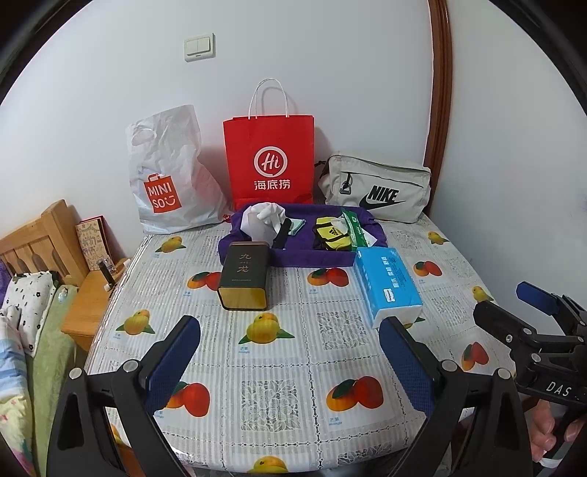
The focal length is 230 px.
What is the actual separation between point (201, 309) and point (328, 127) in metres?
0.621

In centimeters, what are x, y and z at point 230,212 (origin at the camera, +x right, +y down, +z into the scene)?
(-17.1, -12.2, 63.5)

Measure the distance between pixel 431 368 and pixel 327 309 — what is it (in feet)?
1.082

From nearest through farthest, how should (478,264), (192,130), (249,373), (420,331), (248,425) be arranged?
(248,425)
(249,373)
(420,331)
(192,130)
(478,264)

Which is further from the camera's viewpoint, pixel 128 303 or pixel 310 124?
pixel 310 124

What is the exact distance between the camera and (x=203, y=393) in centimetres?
26.1

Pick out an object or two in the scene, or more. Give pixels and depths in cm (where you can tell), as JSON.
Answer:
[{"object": "crumpled white plastic shopping bag", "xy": [167, 176], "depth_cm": 44.1}, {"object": "wooden bed headboard", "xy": [40, 239]}, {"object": "green-and-white packet", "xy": [354, 226], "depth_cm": 50.8}, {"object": "grey fabric waist bag", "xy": [378, 189], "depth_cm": 58.2}, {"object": "shallow purple fabric tray", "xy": [312, 257], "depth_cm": 45.8}]

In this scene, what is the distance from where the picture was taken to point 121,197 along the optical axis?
0.630 meters

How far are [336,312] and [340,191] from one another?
365mm

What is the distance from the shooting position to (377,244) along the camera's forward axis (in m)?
0.477

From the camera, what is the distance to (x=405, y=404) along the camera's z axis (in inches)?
9.46

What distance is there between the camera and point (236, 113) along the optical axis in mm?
552

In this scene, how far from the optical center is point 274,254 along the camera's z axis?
1.497 ft

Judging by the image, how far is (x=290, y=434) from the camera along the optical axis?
0.730 feet

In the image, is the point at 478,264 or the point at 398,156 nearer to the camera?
the point at 478,264

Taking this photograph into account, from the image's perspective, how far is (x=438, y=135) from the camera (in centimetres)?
61.5

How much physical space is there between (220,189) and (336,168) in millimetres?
336

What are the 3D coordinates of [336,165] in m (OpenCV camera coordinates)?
(0.135, -0.258, 0.605)
